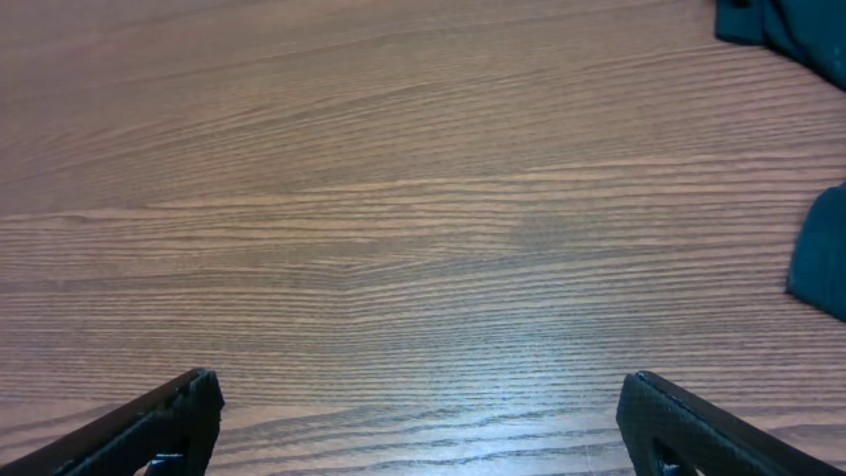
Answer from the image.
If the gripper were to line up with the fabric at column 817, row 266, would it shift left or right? right
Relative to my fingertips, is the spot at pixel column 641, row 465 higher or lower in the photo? lower
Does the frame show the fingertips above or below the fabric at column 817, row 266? below
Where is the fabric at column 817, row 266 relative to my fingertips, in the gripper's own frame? 0.207 m to the right, 0.035 m down, 0.124 m forward
